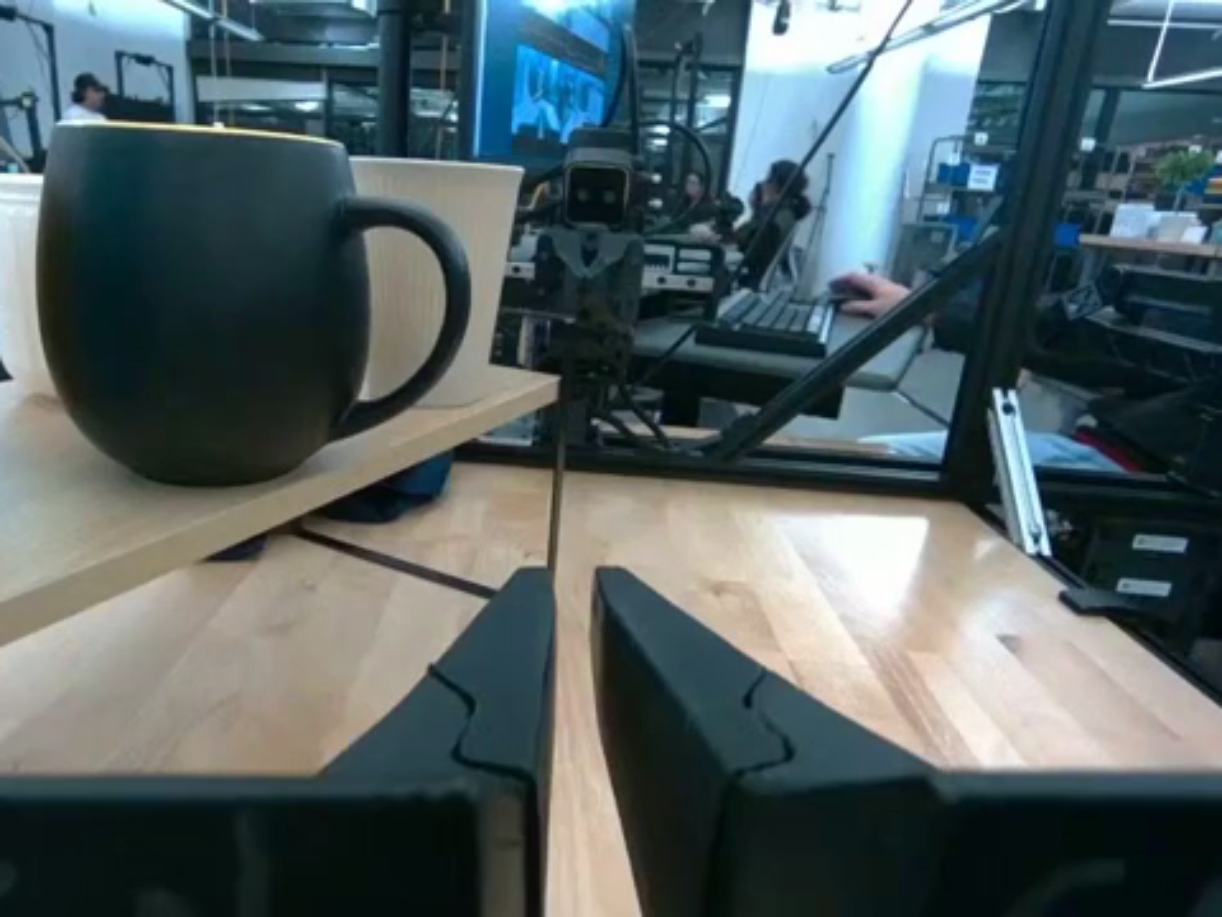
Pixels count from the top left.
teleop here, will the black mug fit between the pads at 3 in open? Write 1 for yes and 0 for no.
0
